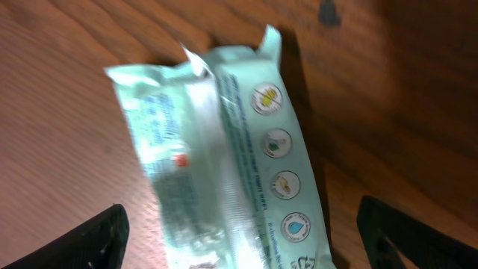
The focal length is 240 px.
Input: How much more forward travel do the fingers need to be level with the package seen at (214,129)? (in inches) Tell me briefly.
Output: Approximately 0.8 inches.
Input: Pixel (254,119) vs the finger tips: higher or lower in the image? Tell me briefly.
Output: Pixel (254,119) is higher in the image.
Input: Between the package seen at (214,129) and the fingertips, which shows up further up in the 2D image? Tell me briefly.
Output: The package seen at (214,129) is further up in the 2D image.
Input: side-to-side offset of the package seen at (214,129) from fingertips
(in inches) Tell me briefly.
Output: Approximately 0.4 inches left.
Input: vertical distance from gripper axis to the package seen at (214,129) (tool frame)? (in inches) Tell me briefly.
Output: The package seen at (214,129) is 1.2 inches up.
